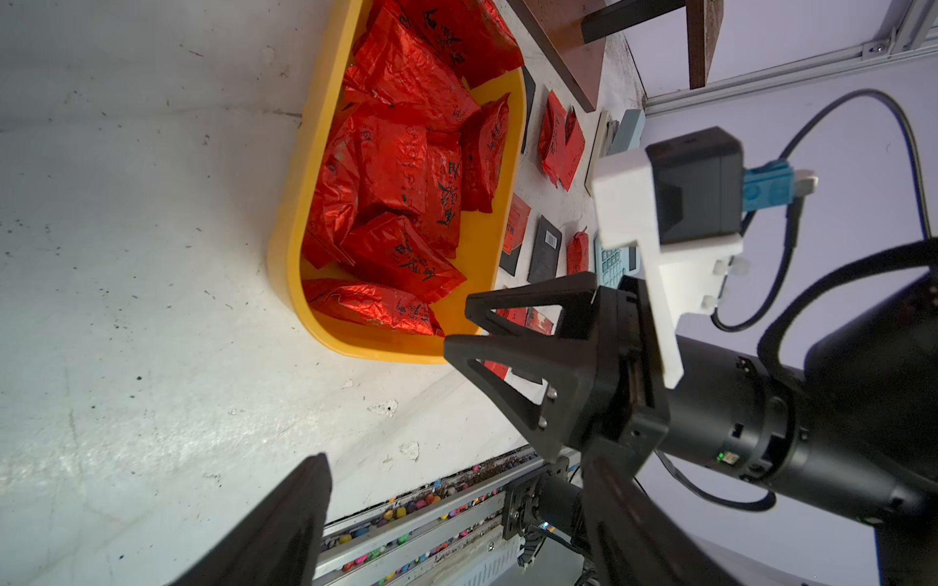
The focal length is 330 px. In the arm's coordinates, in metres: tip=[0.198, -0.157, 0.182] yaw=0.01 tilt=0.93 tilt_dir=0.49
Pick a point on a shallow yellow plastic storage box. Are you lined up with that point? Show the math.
Shallow yellow plastic storage box: at (356, 340)
Where the gripper would land, going straight down: (253, 360)
Error right in the image ≈ 0.034 m
Error up in the image ≈ 0.015 m
Image right, in the arm's axes = (cos(yaw), sin(yaw)) = (cos(0.01), sin(0.01)) = (1.000, 0.010)
Image up, in the arm's axes = (-sin(yaw), cos(yaw)) = (-0.010, 1.000)
Move = error right × image right + error up × image up = 0.034 × (1.000, 0.010) + 0.015 × (-0.010, 1.000) = (0.034, 0.015) m
Target = tip + move = (0.198, -0.157) + (0.034, 0.015) = (0.232, -0.142) m
Length of the move = √(0.034² + 0.015²) = 0.037 m
Lined up (within 0.02 m)? 0.037 ≥ 0.02, so no
